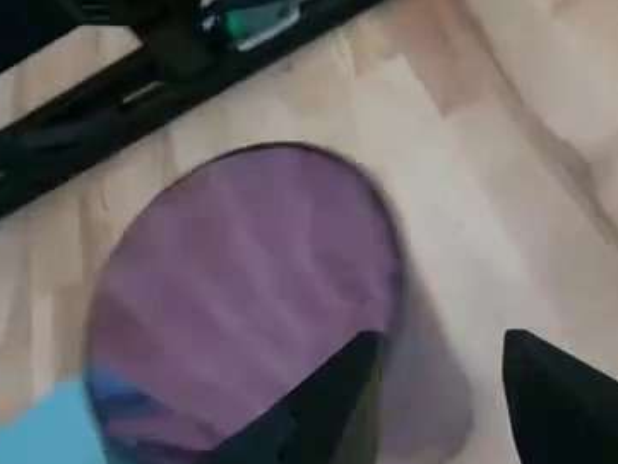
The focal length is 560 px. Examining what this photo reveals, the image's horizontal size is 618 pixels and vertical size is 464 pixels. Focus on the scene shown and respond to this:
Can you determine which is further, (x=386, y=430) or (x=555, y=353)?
(x=386, y=430)

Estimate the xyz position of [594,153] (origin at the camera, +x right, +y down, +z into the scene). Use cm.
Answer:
(15.4, -4.3, 28.1)

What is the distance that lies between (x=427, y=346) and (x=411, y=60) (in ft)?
0.648

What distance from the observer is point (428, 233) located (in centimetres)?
30.3

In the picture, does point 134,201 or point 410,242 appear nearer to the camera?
point 410,242

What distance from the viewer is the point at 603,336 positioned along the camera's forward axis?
23.8 centimetres

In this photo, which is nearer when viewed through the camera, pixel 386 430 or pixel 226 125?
pixel 386 430

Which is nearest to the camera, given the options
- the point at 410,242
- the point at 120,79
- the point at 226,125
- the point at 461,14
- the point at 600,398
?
the point at 600,398

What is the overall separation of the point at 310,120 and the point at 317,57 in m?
0.059

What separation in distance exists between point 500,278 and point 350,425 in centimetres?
22.6

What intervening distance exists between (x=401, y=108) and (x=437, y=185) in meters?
0.066

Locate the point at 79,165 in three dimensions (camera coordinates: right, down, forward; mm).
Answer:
(-175, -51, 459)

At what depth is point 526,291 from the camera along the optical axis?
264mm

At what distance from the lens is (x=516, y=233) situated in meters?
0.281

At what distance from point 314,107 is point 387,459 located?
0.237 metres

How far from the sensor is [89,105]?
0.480 metres

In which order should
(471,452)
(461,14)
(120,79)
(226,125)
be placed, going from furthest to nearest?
(120,79) > (226,125) > (461,14) > (471,452)

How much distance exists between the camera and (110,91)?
47.6 centimetres

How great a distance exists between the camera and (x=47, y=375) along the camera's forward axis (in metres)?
0.380

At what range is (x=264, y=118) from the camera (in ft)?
1.325

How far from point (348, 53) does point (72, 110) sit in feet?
0.771

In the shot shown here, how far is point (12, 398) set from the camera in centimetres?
38.3

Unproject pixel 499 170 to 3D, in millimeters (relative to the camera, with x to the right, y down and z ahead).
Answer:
(107, -35, 302)
